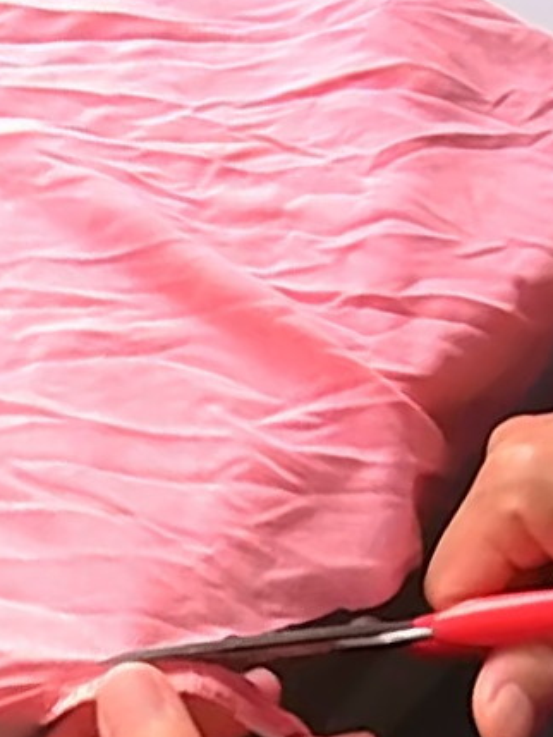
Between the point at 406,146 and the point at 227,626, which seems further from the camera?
the point at 406,146

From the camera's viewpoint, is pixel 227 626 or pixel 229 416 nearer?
pixel 227 626

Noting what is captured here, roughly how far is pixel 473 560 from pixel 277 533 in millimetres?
56

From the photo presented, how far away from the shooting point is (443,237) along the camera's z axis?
0.345m

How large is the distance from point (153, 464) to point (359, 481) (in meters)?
0.061

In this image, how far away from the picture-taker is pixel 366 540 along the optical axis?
292mm

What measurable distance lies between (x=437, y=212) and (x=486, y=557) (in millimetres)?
128

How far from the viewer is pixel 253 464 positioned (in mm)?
289

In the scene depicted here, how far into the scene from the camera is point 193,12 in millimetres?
419

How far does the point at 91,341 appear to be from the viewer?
31.3 centimetres

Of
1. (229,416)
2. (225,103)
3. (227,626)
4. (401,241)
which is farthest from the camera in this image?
(225,103)

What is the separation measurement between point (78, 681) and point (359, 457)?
0.099 metres

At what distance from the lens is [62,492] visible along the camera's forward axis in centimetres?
27.9

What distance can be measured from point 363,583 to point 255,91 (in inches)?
7.95

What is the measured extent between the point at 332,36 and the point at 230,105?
0.193 feet

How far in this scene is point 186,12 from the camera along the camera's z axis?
1.377 ft

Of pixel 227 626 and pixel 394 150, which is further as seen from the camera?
pixel 394 150

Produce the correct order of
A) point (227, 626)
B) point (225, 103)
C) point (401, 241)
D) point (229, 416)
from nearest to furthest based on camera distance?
point (227, 626) → point (229, 416) → point (401, 241) → point (225, 103)

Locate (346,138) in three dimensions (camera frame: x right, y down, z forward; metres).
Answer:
(0.027, -0.089, 0.369)

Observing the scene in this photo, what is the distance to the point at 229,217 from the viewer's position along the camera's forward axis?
0.347m

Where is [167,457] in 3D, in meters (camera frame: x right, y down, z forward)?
(-0.031, 0.025, 0.291)

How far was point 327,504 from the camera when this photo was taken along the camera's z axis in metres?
0.293

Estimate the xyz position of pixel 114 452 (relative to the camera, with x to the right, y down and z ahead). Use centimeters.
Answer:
(-4.7, 2.3, 29.0)
